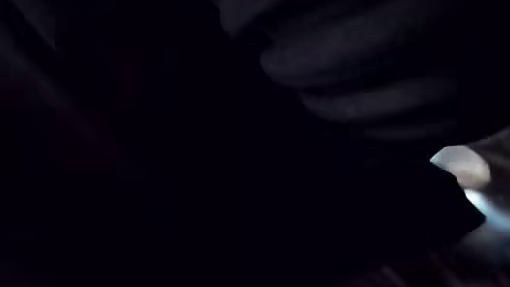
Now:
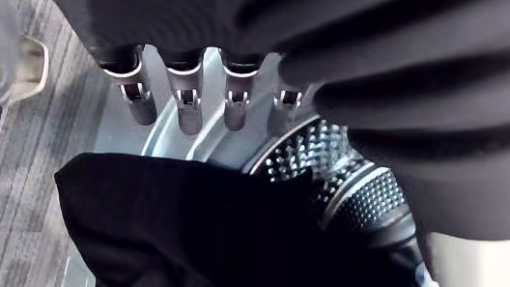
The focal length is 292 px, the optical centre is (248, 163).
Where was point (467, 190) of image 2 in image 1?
moved
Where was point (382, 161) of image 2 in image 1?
on the gripper
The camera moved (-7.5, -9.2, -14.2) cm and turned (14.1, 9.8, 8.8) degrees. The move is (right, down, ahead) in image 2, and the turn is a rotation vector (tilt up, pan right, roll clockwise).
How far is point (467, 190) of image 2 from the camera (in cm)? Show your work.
Same point in image 1: it moved, so can't triangulate
Estimated depth ≈ 6.6 cm
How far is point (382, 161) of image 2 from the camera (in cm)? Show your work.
Same point in image 1: it moves with the camera, so can't triangulate
Estimated depth ≈ 7.6 cm
